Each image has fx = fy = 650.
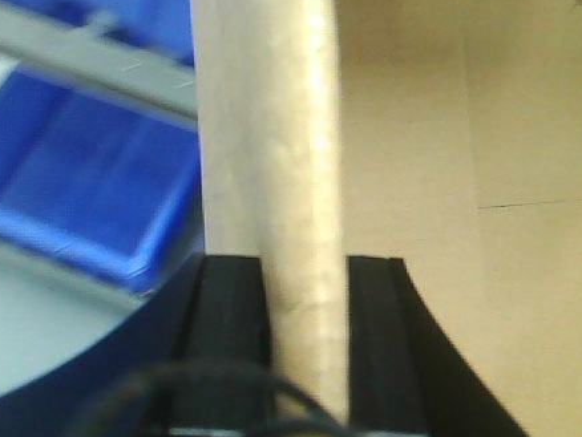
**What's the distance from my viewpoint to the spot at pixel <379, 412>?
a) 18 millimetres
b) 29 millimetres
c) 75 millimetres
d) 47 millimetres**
c

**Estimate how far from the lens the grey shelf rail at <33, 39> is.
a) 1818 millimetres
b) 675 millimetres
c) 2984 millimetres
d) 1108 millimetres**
b

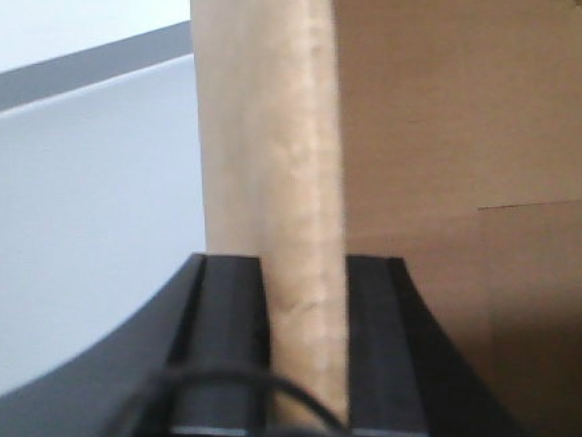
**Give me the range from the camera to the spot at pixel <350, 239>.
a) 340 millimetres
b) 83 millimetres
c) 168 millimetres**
a

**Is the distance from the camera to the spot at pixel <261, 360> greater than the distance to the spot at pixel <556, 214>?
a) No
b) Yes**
a

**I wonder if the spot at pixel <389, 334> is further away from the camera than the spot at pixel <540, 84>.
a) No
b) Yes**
a

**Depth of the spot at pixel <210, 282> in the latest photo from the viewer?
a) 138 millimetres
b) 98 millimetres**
b

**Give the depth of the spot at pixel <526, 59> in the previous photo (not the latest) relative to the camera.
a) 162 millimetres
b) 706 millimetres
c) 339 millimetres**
c

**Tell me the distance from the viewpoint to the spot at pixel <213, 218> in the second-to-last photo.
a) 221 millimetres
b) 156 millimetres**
b

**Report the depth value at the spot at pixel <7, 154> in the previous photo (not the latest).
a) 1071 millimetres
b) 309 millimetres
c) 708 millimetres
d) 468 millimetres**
a

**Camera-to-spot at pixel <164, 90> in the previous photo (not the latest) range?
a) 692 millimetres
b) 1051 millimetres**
a

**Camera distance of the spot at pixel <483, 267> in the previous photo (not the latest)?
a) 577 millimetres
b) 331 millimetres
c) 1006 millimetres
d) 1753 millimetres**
b

